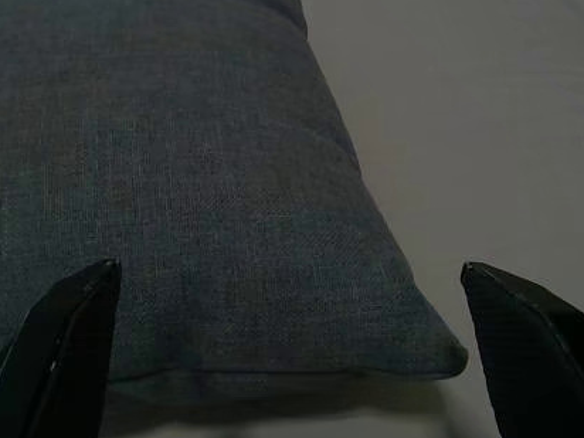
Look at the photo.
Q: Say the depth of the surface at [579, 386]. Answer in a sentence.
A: The camera is 8 centimeters from the surface at [579, 386].
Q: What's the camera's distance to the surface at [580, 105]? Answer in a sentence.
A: The camera is 31 centimeters from the surface at [580, 105].
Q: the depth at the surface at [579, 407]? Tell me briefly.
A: Looks like 8 centimeters.
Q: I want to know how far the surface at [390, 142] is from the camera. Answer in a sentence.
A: It's 32 centimeters away.
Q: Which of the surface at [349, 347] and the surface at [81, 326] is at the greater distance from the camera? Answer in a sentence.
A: I think the surface at [349, 347].
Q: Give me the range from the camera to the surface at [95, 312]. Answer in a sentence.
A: The camera is 9 centimeters from the surface at [95, 312].
